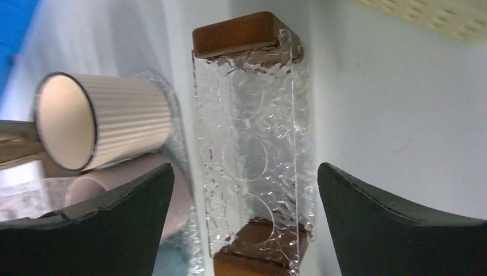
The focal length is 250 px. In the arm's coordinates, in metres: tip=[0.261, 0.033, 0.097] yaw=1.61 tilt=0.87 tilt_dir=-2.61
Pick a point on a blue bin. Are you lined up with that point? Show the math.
Blue bin: at (20, 18)
Spot straight below the gripper: (292, 145)
Gap right in the image ≈ -0.406 m
Gap up in the image ≈ 0.163 m
Image right, in the arm's axes = (cos(yaw), sin(yaw)) = (cos(1.61), sin(1.61)) = (-0.039, 0.999)
Image up, in the arm's axes = (-sin(yaw), cos(yaw)) = (-0.999, -0.039)
Move = gap right * image right + gap up * image up = -0.406 * (-0.039, 0.999) + 0.163 * (-0.999, -0.039) = (-0.147, -0.412) m
Goal = tip + move = (0.261, 0.033) + (-0.147, -0.412) = (0.114, -0.379) m
Length of the move = sqrt((-0.147)^2 + (-0.412)^2) = 0.437 m
Lined up (within 0.02 m)? 0.437 >= 0.02, so no
